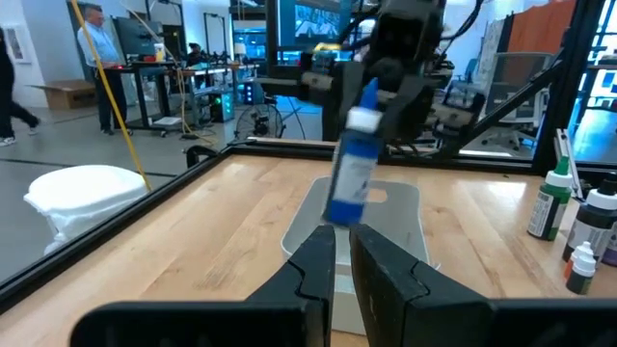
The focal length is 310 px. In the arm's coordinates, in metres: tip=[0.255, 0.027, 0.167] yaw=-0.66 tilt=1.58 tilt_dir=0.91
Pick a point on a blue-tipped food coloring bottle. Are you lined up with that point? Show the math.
Blue-tipped food coloring bottle: pixel (352, 164)
Where the gripper would land if lowered vertically: below the image
Offset right in the image ≈ 0.023 m
Offset up in the image ≈ 0.139 m
Image right, in the arm's axes = (cos(yaw), sin(yaw)) = (cos(-0.66), sin(-0.66)) = (0.790, -0.613)
Image up, in the arm's axes = (-sin(yaw), cos(yaw)) = (0.613, 0.790)
Move = offset right * image right + offset up * image up = 0.023 * (0.790, -0.613) + 0.139 * (0.613, 0.790) = (0.103, 0.096) m
Goal = tip + move = (0.255, 0.027) + (0.103, 0.096) = (0.358, 0.123) m
Distance to move = sqrt(0.103^2 + 0.096^2) = 0.141 m
Lined up (within 0.02 m)? 0.141 >= 0.02, so no
